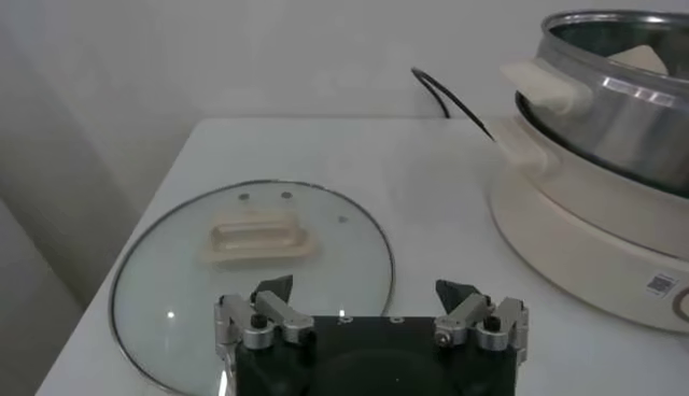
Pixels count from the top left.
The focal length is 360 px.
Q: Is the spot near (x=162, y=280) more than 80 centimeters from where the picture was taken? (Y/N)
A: N.
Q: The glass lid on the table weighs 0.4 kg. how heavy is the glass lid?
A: The glass lid weighs 0.4 kg.
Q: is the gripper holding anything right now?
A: No, the jaws are open and empty.
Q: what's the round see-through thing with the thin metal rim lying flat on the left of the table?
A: a glass pot lid
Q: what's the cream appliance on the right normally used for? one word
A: cooking
